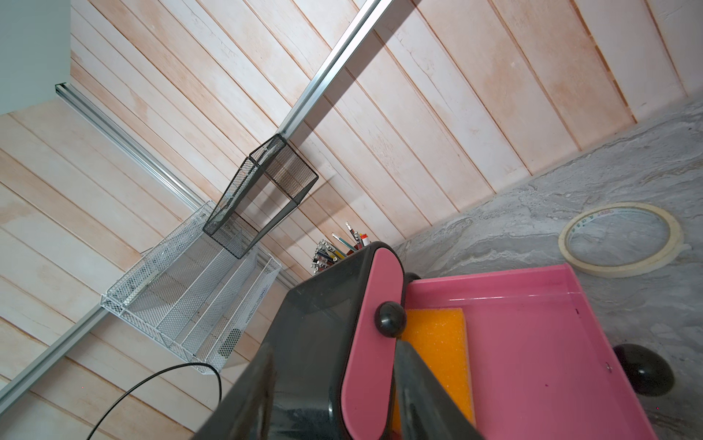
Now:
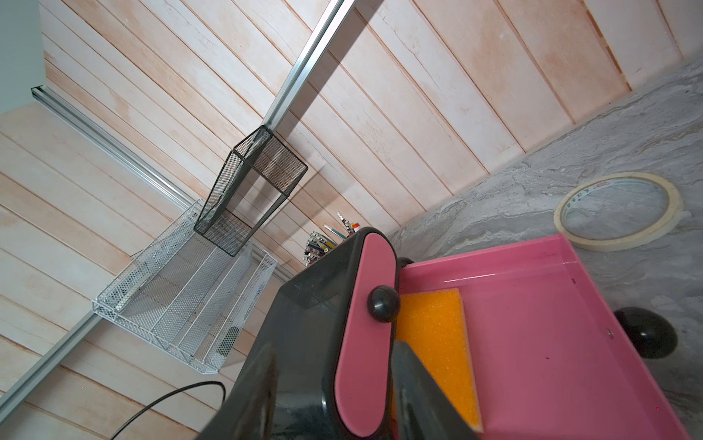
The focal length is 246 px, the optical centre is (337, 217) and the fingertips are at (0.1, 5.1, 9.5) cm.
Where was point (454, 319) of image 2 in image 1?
[456, 338]
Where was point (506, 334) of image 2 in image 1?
[508, 354]
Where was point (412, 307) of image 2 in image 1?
[416, 322]
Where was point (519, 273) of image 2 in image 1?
[524, 298]
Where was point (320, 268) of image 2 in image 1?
[328, 278]
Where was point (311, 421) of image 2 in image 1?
[317, 426]
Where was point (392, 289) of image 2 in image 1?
[399, 305]
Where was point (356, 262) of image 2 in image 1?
[365, 276]
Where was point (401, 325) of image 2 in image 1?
[404, 341]
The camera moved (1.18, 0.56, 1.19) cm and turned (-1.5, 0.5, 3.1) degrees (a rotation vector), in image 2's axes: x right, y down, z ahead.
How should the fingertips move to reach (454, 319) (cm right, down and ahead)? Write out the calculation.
In image 1: (456, 338)
Lens distortion: small
With the camera's turn undone = (456, 338) rotated by (1.5, -0.5, -3.1) degrees = (458, 323)
Shift in x = 458 - 454 = 4 px, too small to triangulate
Estimated depth ≈ 24.7 cm
Right of the camera ≈ 11.8 cm
Down from the camera ≈ 9.6 cm
Offset = (right, down, depth) - fingertips = (11.8, 9.6, 24.7) - (0.1, 5.1, 9.5) = (11.7, 4.5, 15.2) cm
Would closing now pinch that exact spot? no
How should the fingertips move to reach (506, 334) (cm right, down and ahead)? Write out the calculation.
In image 1: (508, 354)
Lens distortion: small
With the camera's turn undone = (508, 354) rotated by (1.5, -0.5, -3.1) degrees = (509, 336)
Shift in x = 509 - 506 = 3 px, too small to triangulate
Estimated depth ≈ 22.9 cm
Right of the camera ≈ 15.8 cm
Down from the camera ≈ 10.2 cm
Offset = (right, down, depth) - fingertips = (15.8, 10.2, 22.9) - (0.1, 5.1, 9.5) = (15.7, 5.1, 13.4) cm
Would closing now pinch that exact spot? no
